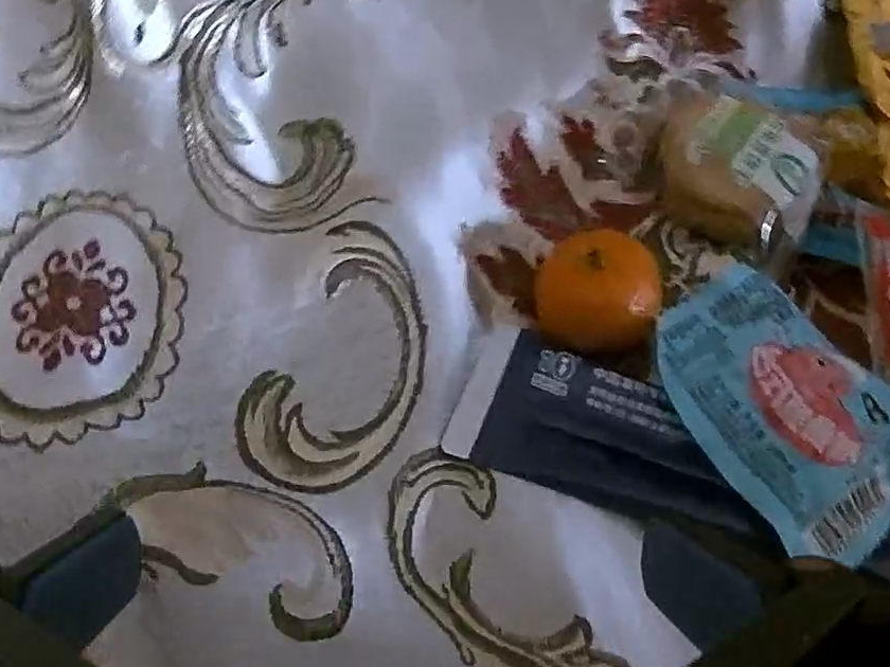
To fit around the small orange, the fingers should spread 0.038 m.
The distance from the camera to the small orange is 0.217 m.
